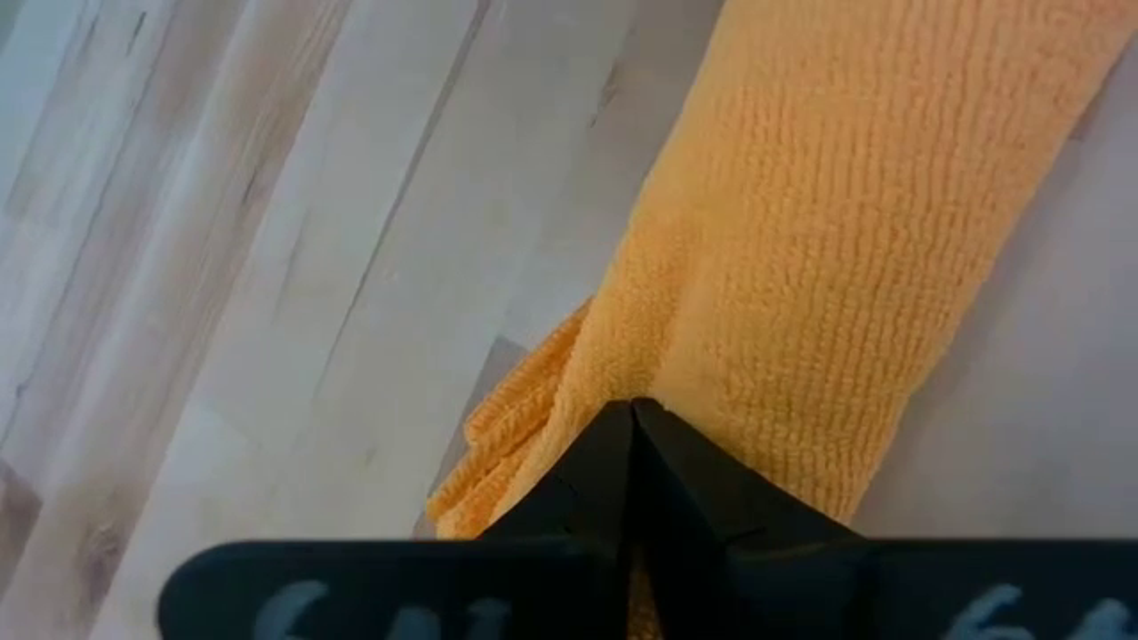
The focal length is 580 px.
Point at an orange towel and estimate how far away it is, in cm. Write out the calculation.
Location: (879, 116)
Edges: (645, 184), (939, 355)
Apparent span = sqrt((939 - 645)^2 + (355 - 184)^2) = 340 px
True span: about 5.7 cm
Distance = focal length * true span / apparent span = 580 * 5.7 / 340 = 9.7 cm
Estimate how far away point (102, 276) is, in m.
0.202
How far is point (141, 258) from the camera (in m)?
0.196
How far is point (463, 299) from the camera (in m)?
0.149
